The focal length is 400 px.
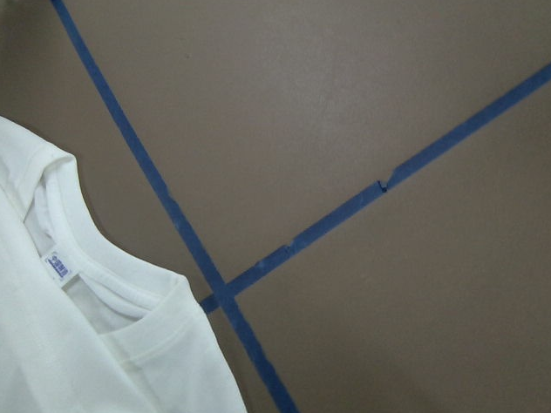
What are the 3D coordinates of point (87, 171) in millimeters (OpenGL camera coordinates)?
(-146, 28, -315)

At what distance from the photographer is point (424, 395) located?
0.214m

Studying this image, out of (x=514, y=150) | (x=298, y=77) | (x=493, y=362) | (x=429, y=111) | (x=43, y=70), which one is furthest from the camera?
(x=43, y=70)

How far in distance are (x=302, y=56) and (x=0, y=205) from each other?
0.266m

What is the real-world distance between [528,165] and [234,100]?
0.668 ft

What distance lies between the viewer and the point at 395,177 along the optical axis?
25.9cm

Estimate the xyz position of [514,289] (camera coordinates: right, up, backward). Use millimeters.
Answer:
(132, -46, -222)

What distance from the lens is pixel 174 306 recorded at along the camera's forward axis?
25.9 cm

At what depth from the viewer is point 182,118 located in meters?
0.311

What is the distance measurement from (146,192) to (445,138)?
0.210 meters

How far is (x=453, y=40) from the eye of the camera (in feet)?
0.927

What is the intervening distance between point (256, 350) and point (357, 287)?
7.2 centimetres

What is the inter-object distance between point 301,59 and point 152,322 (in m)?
0.216

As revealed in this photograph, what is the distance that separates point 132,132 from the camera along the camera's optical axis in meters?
0.318

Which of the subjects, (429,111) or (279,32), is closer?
(429,111)

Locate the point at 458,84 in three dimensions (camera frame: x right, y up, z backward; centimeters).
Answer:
(12.3, 8.3, -27.1)

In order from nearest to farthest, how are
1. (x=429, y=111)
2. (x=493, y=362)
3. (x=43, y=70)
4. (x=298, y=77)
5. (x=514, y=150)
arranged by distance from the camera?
(x=493, y=362) → (x=514, y=150) → (x=429, y=111) → (x=298, y=77) → (x=43, y=70)

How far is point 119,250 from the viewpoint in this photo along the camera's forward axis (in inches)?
11.20

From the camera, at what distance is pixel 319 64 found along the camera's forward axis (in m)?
0.301

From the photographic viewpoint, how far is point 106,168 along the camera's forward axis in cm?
31.2

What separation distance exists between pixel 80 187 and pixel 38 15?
203 mm

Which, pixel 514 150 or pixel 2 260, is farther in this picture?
pixel 2 260

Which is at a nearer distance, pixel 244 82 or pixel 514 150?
pixel 514 150
